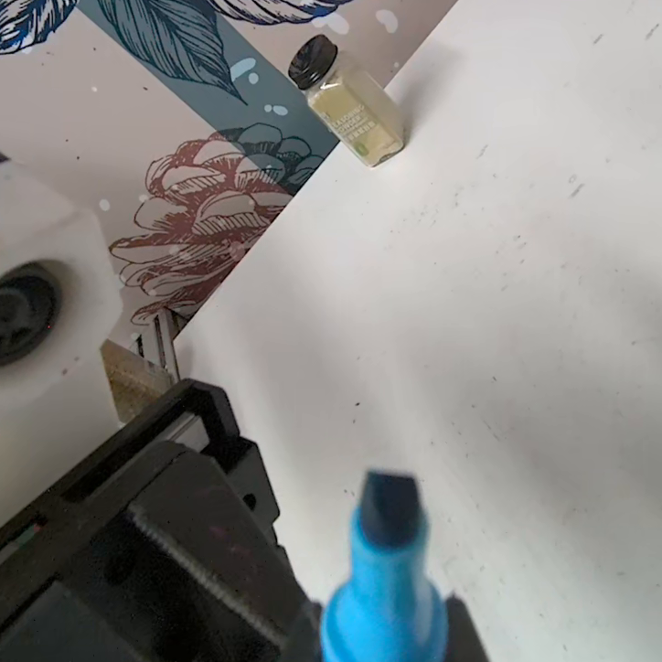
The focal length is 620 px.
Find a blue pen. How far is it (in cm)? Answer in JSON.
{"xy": [388, 608], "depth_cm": 6.5}
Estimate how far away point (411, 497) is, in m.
0.063
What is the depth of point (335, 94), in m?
0.489
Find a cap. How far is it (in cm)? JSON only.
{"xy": [314, 59], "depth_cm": 48.6}
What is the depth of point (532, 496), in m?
0.304
